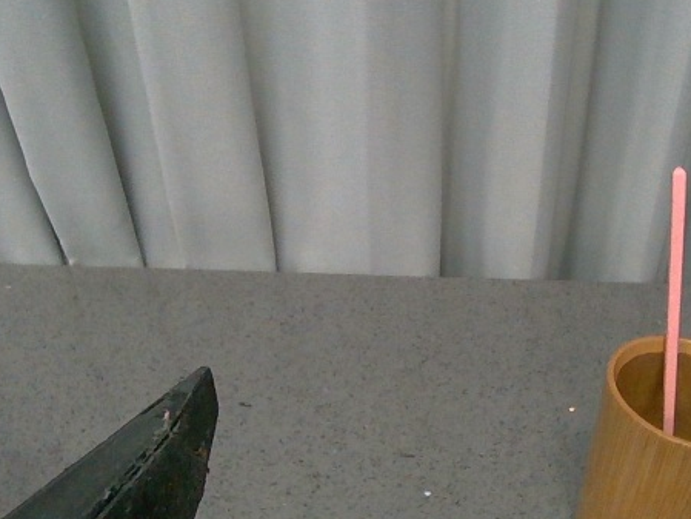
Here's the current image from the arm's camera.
Input: what's the in-plane offset to the cup located at 659,501 from the tool tip's line
[inches] Answer in JSON. Count right and down as positive.
Output: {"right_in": 4.7, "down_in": 7.6}
Input: What distance separates the cup located at 659,501 from the camera? [inches] Answer in JSON.
Output: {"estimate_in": 11.9}
